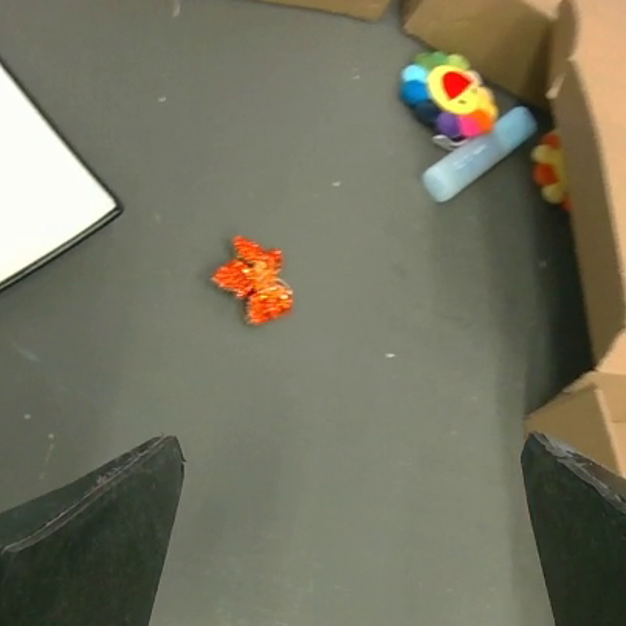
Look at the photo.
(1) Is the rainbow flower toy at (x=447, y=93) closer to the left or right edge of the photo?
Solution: right
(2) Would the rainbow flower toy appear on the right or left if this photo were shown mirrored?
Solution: left
